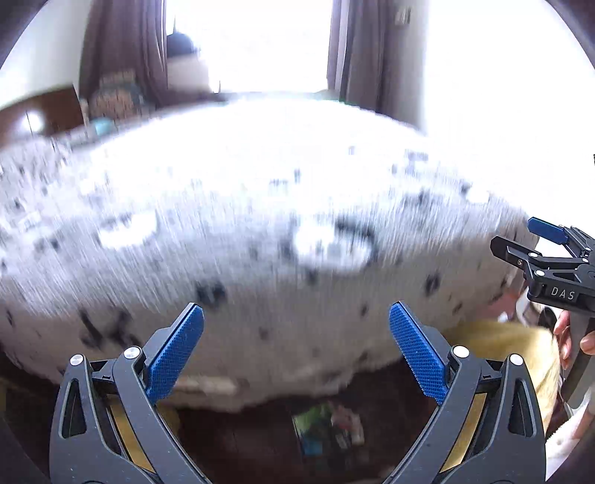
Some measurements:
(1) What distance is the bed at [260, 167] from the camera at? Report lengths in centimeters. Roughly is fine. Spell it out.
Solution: Forty centimetres
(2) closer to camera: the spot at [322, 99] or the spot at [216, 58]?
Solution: The spot at [216, 58]
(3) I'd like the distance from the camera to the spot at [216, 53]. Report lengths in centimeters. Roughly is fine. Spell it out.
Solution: One hundred thirty-six centimetres
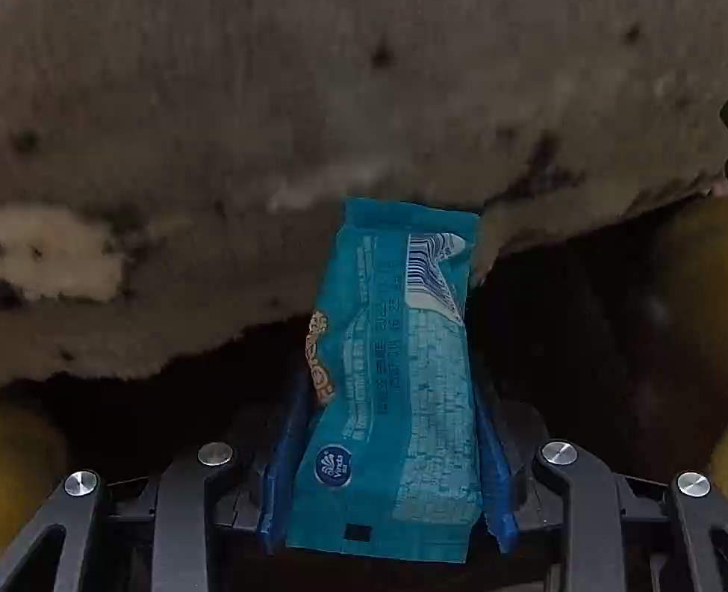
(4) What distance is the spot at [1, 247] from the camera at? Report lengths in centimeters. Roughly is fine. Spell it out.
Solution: Eleven centimetres
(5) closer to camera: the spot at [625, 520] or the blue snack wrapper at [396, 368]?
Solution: The spot at [625, 520]
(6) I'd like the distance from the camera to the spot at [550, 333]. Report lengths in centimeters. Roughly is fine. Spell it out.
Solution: Thirty-one centimetres
